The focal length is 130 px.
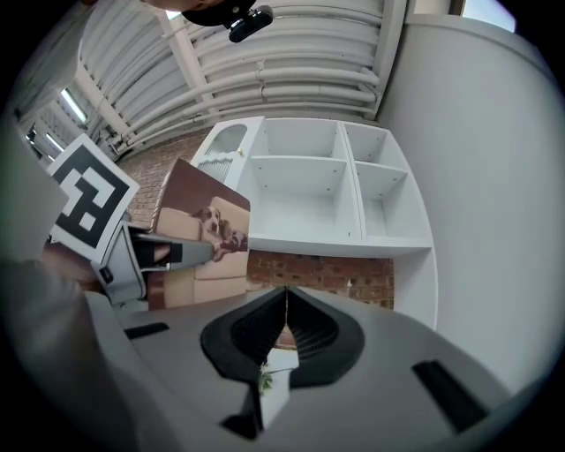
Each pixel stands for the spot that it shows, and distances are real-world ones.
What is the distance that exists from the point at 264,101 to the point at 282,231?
4.266 ft

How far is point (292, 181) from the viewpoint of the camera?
23.60 inches

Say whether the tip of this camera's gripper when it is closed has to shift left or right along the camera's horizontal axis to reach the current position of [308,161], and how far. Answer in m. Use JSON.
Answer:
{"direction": "right", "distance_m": 0.101}

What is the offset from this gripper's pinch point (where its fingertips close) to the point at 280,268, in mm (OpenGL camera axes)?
(-11, -166, -513)

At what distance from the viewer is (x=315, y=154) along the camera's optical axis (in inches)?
30.50

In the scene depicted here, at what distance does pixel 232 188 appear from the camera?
42.1 cm

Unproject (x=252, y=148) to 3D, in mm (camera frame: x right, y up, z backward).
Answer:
(-132, 317, -515)

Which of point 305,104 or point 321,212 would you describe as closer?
point 321,212

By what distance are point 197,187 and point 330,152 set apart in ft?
2.662

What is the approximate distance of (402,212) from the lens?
47.0cm

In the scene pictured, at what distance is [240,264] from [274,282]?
1.417ft

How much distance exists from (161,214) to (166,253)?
0.166 feet

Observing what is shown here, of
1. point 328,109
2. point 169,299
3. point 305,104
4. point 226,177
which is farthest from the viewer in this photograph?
point 328,109

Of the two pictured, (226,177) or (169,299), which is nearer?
(169,299)

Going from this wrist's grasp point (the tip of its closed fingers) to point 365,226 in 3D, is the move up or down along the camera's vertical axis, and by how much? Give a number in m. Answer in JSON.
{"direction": "up", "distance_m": 0.044}

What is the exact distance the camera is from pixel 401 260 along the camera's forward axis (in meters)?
0.467

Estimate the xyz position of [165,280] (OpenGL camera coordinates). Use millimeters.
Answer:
(-131, -63, -112)

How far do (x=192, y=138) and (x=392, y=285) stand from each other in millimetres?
2184

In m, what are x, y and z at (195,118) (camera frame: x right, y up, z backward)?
(-0.994, 1.176, -1.101)

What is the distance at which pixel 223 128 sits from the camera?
1.953 ft

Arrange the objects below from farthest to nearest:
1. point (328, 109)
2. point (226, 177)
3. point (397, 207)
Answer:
point (328, 109)
point (397, 207)
point (226, 177)

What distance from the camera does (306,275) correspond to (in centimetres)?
59.4

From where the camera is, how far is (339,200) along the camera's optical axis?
54.2 cm

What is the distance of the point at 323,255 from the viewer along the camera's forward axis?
1.941 feet

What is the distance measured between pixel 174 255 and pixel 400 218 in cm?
73.1

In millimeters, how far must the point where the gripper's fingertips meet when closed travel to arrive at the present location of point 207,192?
157
